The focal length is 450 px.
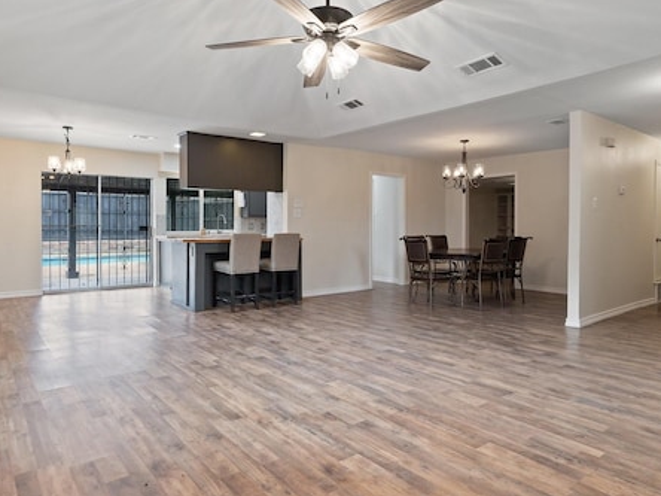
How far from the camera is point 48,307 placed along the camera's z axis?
19.7 ft

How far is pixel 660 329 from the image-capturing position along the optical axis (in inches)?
193

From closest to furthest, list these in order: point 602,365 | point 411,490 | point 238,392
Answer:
point 411,490 → point 238,392 → point 602,365

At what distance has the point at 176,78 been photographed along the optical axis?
4328 mm

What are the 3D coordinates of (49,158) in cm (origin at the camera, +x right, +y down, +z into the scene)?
(-407, -130, 648)

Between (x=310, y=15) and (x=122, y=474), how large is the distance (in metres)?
2.39

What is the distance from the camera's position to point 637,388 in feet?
10.4

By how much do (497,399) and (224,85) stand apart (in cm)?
382

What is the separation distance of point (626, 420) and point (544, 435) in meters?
0.58

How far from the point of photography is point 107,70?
13.1 feet

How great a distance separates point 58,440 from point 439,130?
5.22m

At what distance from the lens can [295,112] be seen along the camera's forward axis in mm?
5631

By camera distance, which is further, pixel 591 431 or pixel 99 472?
pixel 591 431

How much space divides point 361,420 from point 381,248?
6591 mm

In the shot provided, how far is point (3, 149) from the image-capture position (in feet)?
21.6

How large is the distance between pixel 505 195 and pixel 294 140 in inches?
247

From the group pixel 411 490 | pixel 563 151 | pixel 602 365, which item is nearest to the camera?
pixel 411 490

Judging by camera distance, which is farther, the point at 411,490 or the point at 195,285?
the point at 195,285

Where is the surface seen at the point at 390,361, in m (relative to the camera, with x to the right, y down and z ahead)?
(0.49, 0.92, 3.75)

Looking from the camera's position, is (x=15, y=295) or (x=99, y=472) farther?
(x=15, y=295)

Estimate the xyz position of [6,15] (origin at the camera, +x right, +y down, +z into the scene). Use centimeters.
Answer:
(-224, -161, 304)

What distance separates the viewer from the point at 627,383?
10.7 ft

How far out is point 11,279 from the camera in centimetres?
672
